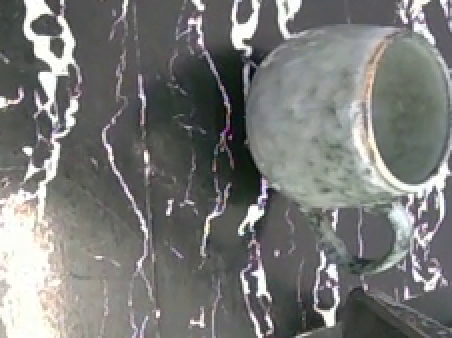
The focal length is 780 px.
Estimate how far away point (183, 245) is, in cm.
40.8
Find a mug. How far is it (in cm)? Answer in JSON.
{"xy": [353, 105], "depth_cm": 36.1}
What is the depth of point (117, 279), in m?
0.383
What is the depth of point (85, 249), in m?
0.370
